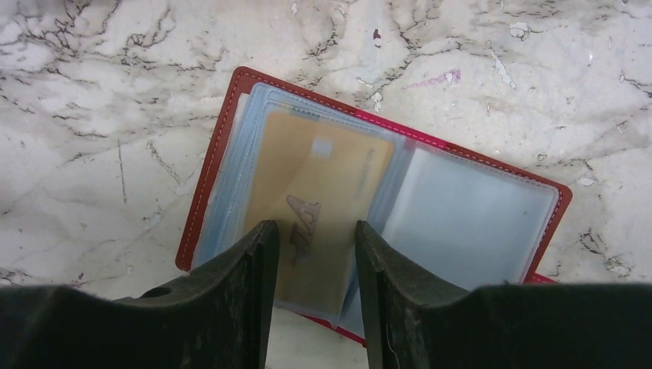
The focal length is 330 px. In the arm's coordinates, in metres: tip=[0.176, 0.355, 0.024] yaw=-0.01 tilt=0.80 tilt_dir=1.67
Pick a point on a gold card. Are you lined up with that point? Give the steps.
Gold card: pixel (322, 161)
Spot straight below the gripper: (318, 226)
Gap right in the image ≈ 0.002 m
Gap up in the image ≈ 0.030 m
Image right, in the arm's axes = (cos(yaw), sin(yaw)) = (cos(-0.01), sin(-0.01)) = (1.000, -0.010)
Image up, in the arm's axes = (-sin(yaw), cos(yaw)) = (0.010, 1.000)
Move = gap right × image right + gap up × image up = 0.002 × (1.000, -0.010) + 0.030 × (0.010, 1.000) = (0.002, 0.030) m
New position = tip + move = (0.176, 0.355) + (0.002, 0.030) = (0.178, 0.385) m
Distance to move = √(0.002² + 0.030²) = 0.030 m
Lined up (within 0.02 m)? 0.030 ≥ 0.02, so no
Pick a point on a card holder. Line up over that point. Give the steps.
Card holder: pixel (460, 209)
Spot straight below the gripper: (318, 226)
Gap right in the image ≈ 0.065 m
Gap up in the image ≈ 0.008 m
Image right, in the arm's axes = (cos(yaw), sin(yaw)) = (cos(-0.01), sin(-0.01)) = (1.000, -0.010)
Image up, in the arm's axes = (-sin(yaw), cos(yaw)) = (0.010, 1.000)
Move = gap right × image right + gap up × image up = 0.065 × (1.000, -0.010) + 0.008 × (0.010, 1.000) = (0.065, 0.007) m
New position = tip + move = (0.176, 0.355) + (0.065, 0.007) = (0.241, 0.362) m
Distance to move = √(0.065² + 0.007²) = 0.065 m
Lined up before the move (within 0.02 m)? 0.065 ≥ 0.02, so no
